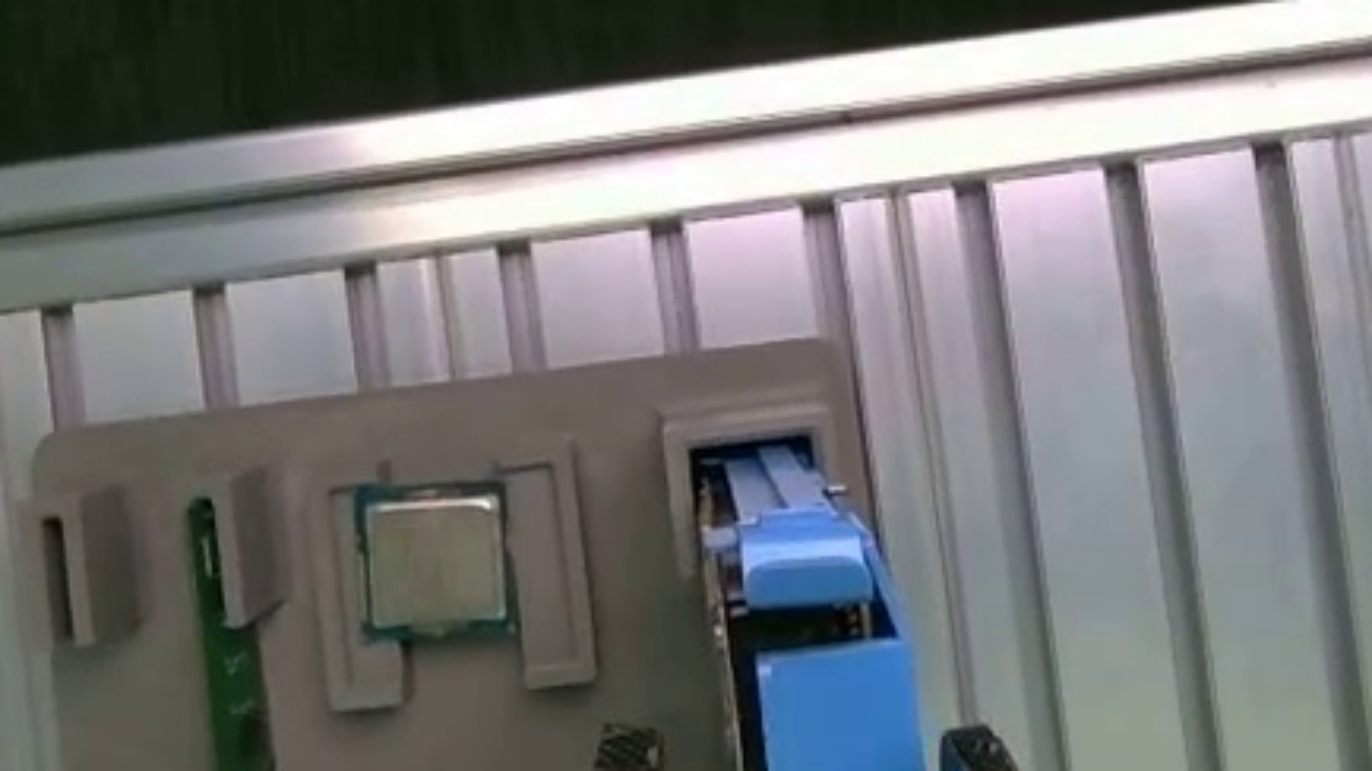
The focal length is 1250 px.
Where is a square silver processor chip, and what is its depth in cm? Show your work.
Pixel: (431, 545)
Endpoints: (429, 489), (440, 634)
Apparent span = sqrt((440 - 429)^2 + (634 - 489)^2) = 145 px
True span: about 3.5 cm
Distance = focal length * true span / apparent span = 1250 * 3.5 / 145 = 30.2 cm
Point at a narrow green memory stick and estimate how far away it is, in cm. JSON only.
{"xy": [235, 690], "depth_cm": 29.3}
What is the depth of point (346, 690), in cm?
29.9
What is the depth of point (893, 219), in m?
0.324
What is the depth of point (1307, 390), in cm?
32.2
